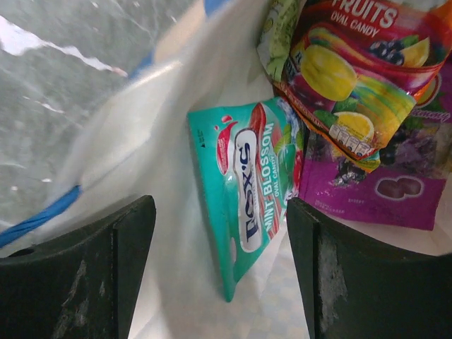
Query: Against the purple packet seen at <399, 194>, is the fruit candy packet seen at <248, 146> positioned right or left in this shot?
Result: left
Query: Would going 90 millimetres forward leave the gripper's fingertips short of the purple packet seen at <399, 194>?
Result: no
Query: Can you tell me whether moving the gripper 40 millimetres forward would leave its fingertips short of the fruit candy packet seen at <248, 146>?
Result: yes
